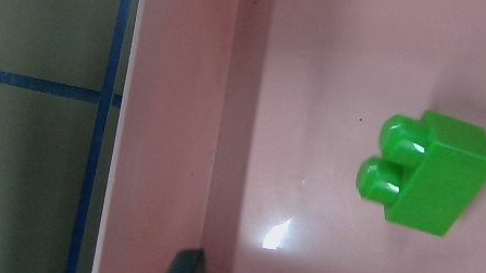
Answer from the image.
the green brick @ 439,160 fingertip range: 5.2 in
